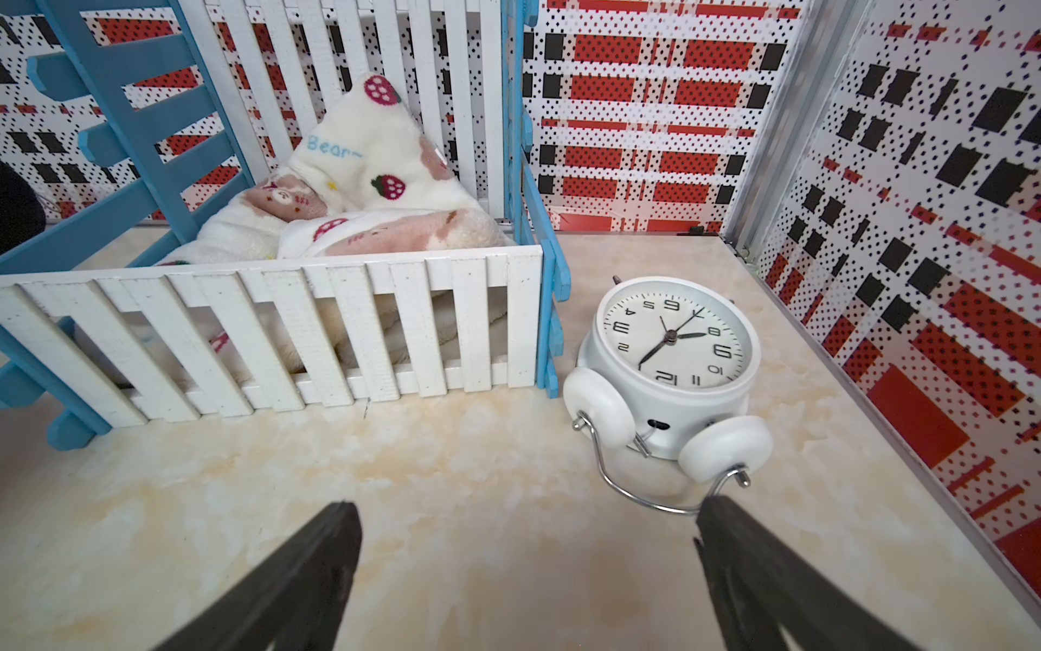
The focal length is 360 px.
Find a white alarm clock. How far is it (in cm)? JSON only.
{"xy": [659, 383], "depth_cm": 20.4}
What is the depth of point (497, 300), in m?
0.23
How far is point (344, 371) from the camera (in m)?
0.24
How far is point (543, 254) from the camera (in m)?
0.21
